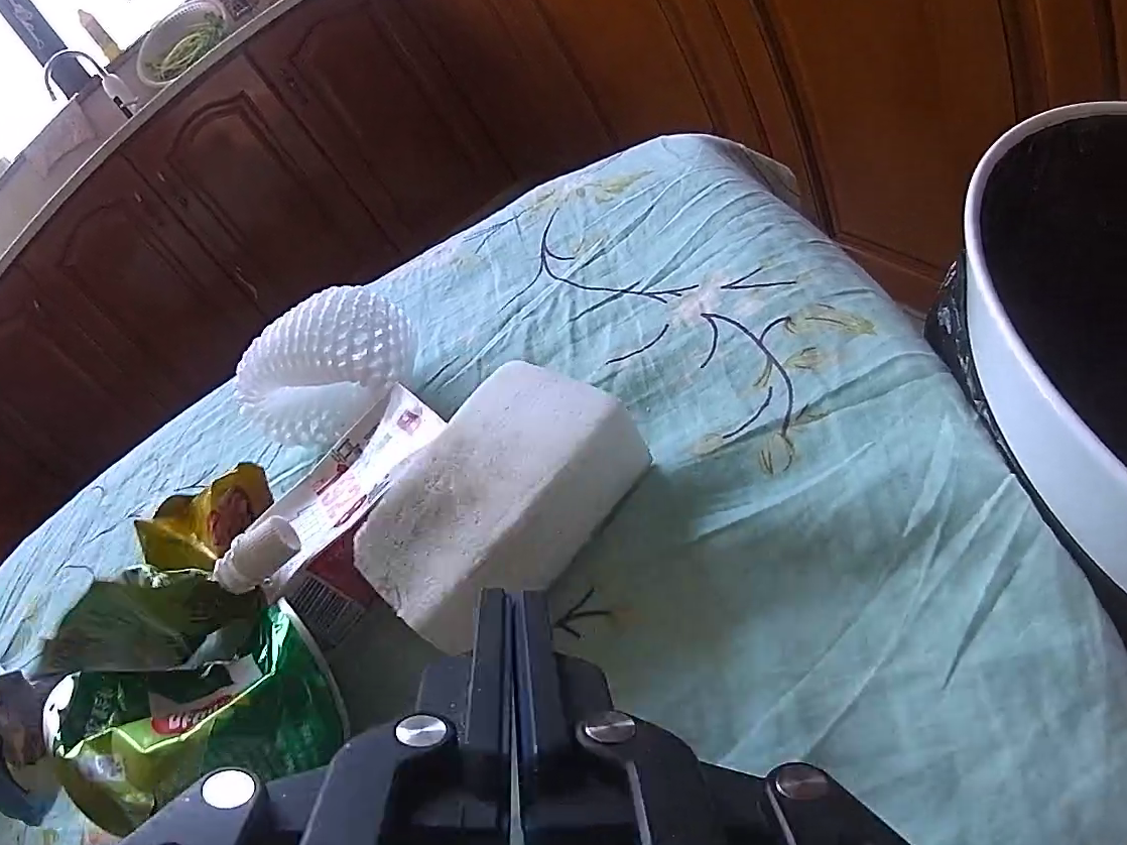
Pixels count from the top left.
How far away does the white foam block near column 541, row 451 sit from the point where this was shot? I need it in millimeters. The depth is 157 millimeters.
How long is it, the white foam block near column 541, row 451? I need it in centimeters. About 7.7 centimeters.
